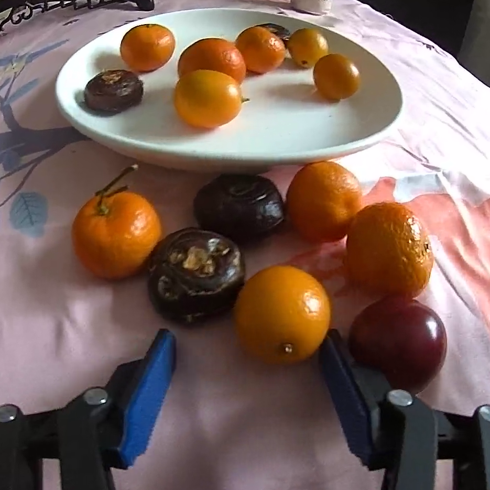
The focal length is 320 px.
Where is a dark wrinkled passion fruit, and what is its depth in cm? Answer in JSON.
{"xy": [195, 268], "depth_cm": 12.4}
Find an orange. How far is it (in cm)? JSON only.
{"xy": [283, 308], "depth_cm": 10.4}
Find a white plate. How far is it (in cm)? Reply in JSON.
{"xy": [286, 124], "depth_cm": 20.0}
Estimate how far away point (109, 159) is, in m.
0.180
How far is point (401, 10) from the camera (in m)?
0.954
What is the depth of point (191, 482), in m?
0.095
